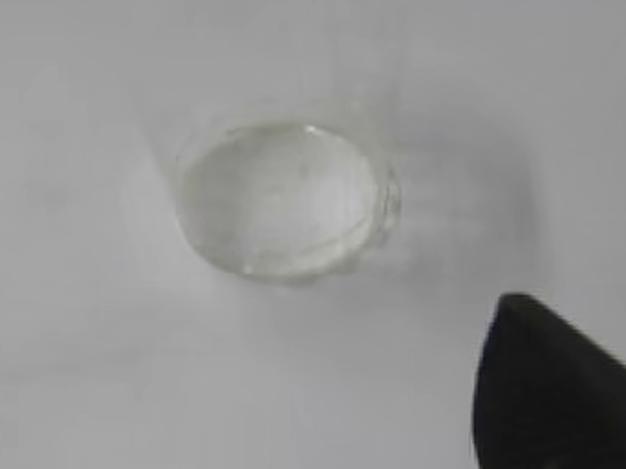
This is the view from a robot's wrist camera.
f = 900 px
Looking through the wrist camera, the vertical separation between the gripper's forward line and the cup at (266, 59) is one inch up.
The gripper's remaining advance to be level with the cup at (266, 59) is two inches.
